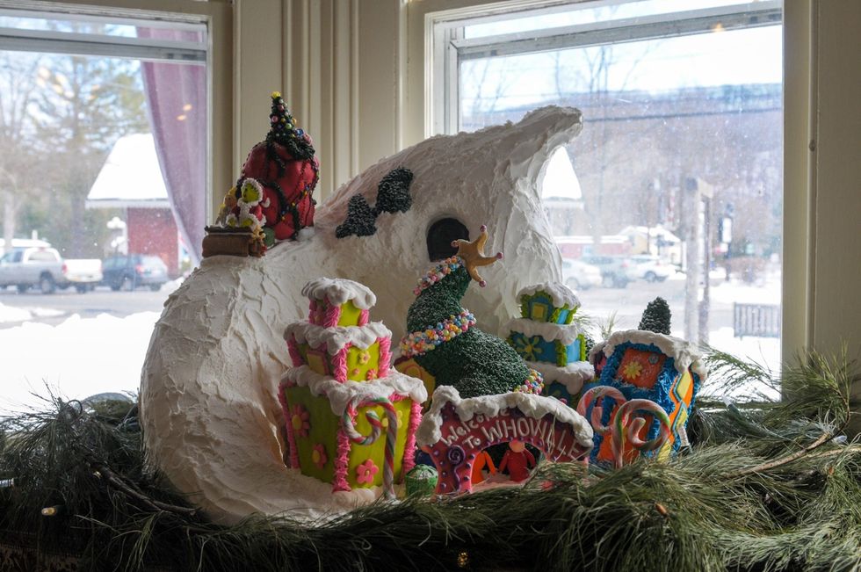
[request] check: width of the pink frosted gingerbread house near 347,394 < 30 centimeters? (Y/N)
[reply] Y
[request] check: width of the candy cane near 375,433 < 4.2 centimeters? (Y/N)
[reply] N
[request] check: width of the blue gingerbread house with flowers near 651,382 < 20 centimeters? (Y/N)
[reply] Y
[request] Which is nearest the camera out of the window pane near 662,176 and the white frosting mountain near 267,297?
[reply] the white frosting mountain
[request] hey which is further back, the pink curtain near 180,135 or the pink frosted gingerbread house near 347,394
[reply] the pink curtain
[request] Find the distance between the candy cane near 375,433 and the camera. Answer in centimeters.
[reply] 158.5 centimeters
